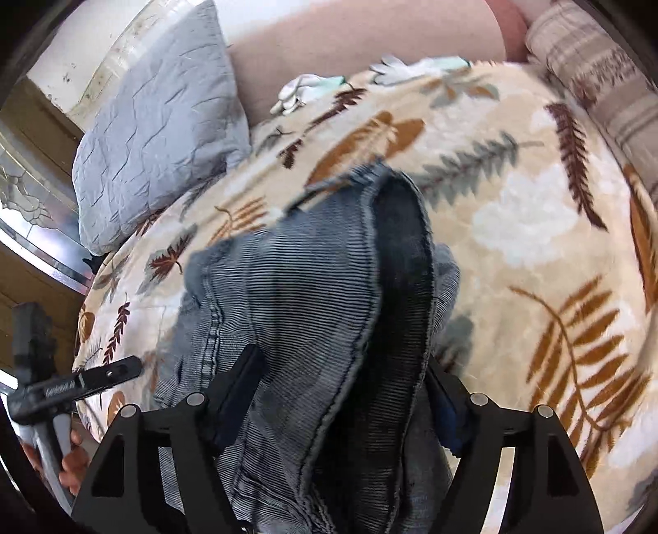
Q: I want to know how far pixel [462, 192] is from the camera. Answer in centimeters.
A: Somewhere near 20.0 cm.
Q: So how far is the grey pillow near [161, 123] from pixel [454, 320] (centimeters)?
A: 51.2 cm
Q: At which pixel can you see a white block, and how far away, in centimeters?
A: This photo doesn't show any white block.
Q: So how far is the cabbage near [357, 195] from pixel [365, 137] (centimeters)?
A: There isn't a cabbage in this view.
